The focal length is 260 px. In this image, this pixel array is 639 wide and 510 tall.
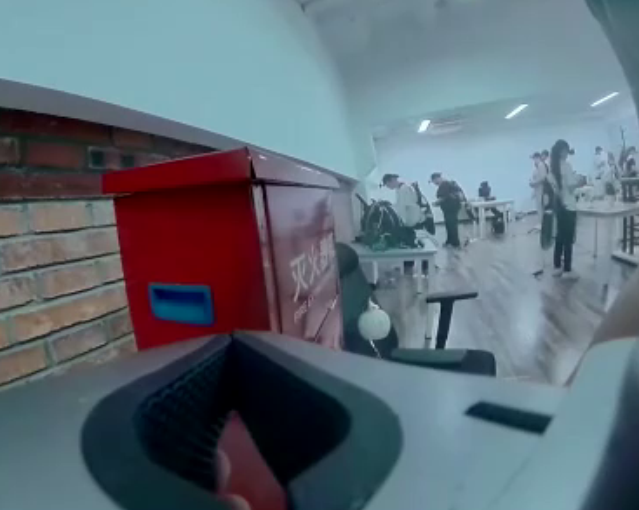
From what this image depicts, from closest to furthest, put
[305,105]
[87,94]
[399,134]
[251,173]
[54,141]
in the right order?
[251,173] → [87,94] → [54,141] → [305,105] → [399,134]

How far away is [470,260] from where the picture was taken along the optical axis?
387.2 cm

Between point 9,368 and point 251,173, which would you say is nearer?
point 251,173

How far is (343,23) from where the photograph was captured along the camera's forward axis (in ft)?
6.936

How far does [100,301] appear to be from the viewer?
386mm

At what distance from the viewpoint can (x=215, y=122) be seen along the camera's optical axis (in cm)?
52.5

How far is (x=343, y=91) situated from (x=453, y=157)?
204.8cm

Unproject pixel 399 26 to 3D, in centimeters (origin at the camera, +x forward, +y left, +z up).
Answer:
(245.5, -112.9, 251.5)

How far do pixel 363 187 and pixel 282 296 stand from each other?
329.4cm

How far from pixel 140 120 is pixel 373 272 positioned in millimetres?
3424

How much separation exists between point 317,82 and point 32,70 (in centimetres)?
174.8

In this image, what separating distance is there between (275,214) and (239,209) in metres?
0.043

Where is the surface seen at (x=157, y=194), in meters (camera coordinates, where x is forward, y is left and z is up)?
(0.204, 0.146, 0.053)

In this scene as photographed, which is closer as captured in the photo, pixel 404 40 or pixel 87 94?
pixel 87 94

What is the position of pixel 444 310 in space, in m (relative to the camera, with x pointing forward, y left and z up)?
(1.275, -0.586, -0.266)

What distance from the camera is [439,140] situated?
3.782m

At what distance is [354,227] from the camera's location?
3.255 m

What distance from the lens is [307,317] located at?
1.017 ft

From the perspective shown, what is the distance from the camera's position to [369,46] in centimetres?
259.6

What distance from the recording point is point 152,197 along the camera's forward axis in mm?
206

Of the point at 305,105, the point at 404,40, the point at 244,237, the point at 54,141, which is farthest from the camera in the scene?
the point at 404,40

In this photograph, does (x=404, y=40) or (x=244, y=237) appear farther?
(x=404, y=40)

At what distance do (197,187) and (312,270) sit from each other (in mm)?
183
